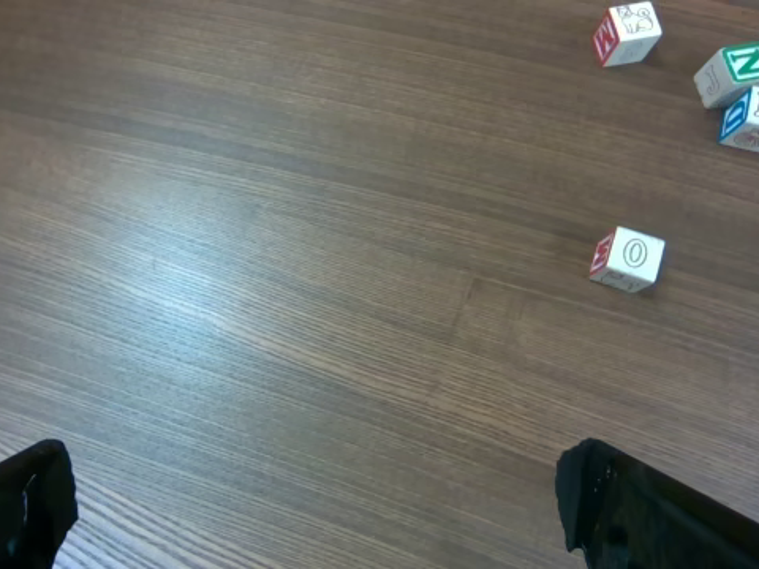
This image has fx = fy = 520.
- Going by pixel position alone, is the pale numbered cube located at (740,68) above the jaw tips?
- yes
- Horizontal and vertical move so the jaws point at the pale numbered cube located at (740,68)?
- 29.8 centimetres right, 5.2 centimetres up
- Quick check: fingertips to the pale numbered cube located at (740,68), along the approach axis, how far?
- 32.5 centimetres
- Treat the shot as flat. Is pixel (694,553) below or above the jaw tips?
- below
